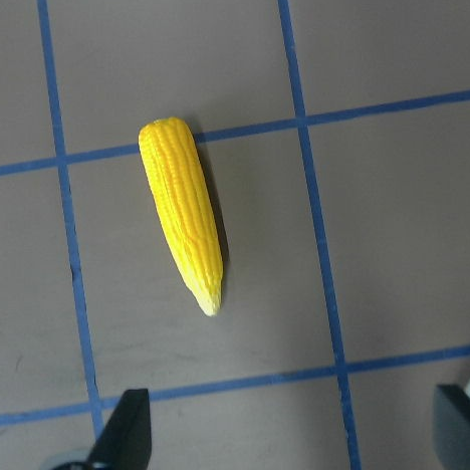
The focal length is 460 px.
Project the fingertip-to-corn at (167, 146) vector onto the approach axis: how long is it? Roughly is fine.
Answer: 26 centimetres
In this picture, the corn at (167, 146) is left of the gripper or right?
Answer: left
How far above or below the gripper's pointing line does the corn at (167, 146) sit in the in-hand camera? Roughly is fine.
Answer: 11 centimetres up
